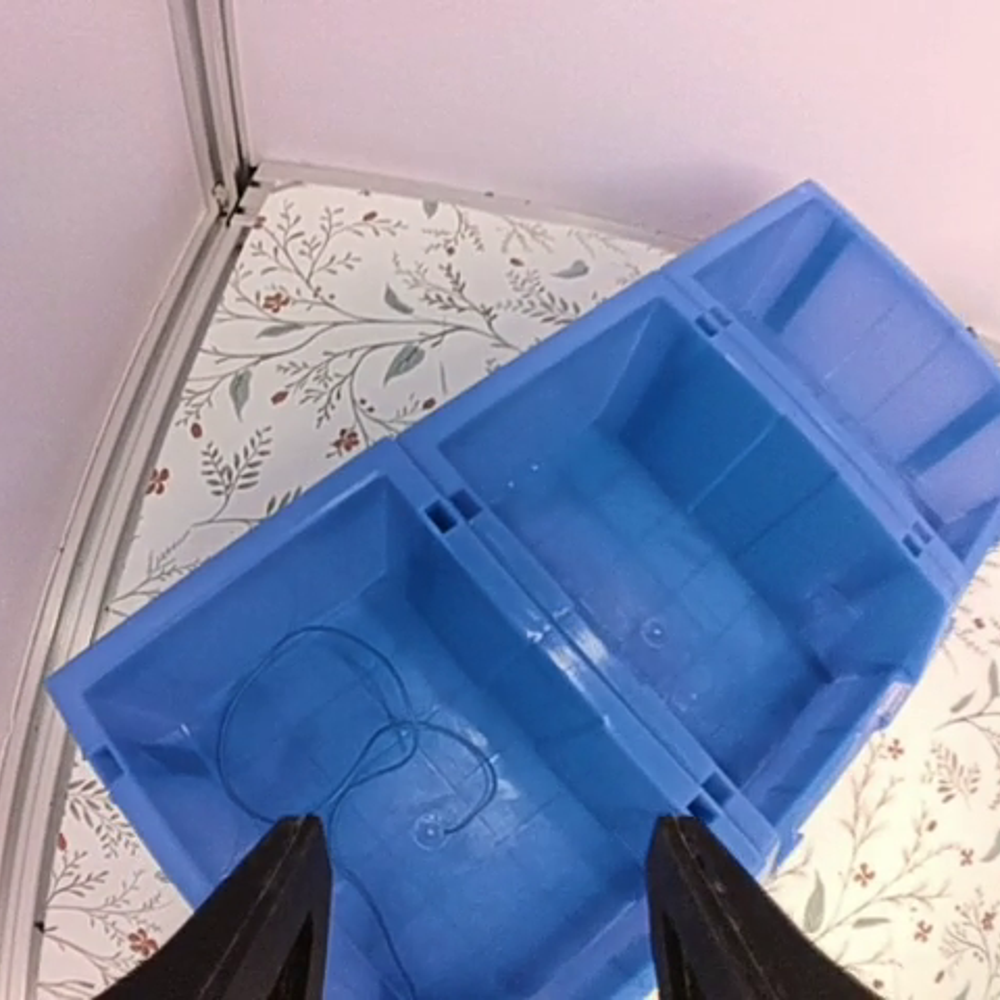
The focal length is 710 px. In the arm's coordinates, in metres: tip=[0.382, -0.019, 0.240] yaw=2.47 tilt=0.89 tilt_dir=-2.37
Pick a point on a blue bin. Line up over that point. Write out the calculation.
Blue bin: at (448, 517)
Spot straight below the gripper: (412, 813)
Error right in the image ≈ 0.005 m
Error up in the image ≈ 0.103 m
Image right, in the arm's axes = (cos(yaw), sin(yaw)) = (cos(2.47), sin(2.47)) = (-0.783, 0.622)
Image up, in the arm's axes = (-sin(yaw), cos(yaw)) = (-0.622, -0.783)
Move = error right × image right + error up × image up = 0.005 × (-0.783, 0.622) + 0.103 × (-0.622, -0.783) = (-0.068, -0.078) m
Target = tip + move = (0.382, -0.019) + (-0.068, -0.078) = (0.314, -0.097) m
Distance to move = √((-0.068)² + (-0.078)²) = 0.103 m
Lined up before moving (within 0.02 m)? 0.103 ≥ 0.02, so no
